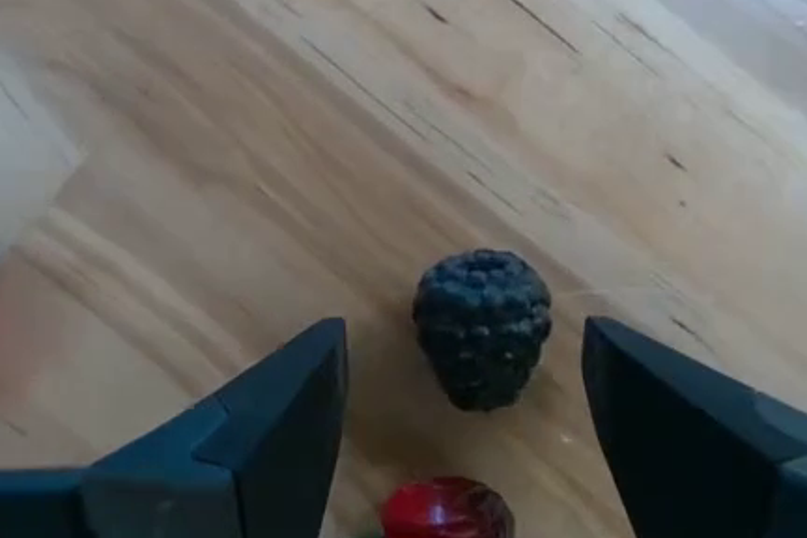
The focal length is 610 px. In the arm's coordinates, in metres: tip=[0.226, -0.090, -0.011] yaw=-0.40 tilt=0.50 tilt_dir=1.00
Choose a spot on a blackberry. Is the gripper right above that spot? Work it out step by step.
Blackberry: pixel (482, 329)
Spot straight below the gripper: (473, 344)
Gap right in the picture ≈ -0.001 m
Gap up in the picture ≈ 0.003 m
Picture right, in the arm's axes = (cos(yaw), sin(yaw)) = (cos(-0.40), sin(-0.40)) = (0.921, -0.389)
Picture up, in the arm's axes = (-sin(yaw), cos(yaw)) = (0.389, 0.921)
Move = gap right × picture right + gap up × picture up = -0.001 × (0.921, -0.389) + 0.003 × (0.389, 0.921) = (0.000, 0.003) m
New position = tip + move = (0.226, -0.090) + (0.000, 0.003) = (0.226, -0.087) m
Length of the move = √(0.000² + 0.003²) = 0.003 m
Lined up (within 0.02 m)? 0.003 < 0.02, so yes
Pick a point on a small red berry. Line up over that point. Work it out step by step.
Small red berry: pixel (445, 527)
Spot straight below the gripper: (473, 344)
Gap right in the picture ≈ -0.006 m
Gap up in the picture ≈ -0.029 m
Picture right, in the arm's axes = (cos(yaw), sin(yaw)) = (cos(-0.40), sin(-0.40)) = (0.921, -0.389)
Picture up, in the arm's axes = (-sin(yaw), cos(yaw)) = (0.389, 0.921)
Move = gap right × picture right + gap up × picture up = -0.006 × (0.921, -0.389) + (-0.029) × (0.389, 0.921) = (-0.017, -0.024) m
New position = tip + move = (0.226, -0.090) + (-0.017, -0.024) = (0.209, -0.114) m
Length of the move = √((-0.017)² + (-0.024)²) = 0.029 m
Lined up before the move (within 0.02 m)? 0.029 ≥ 0.02, so no
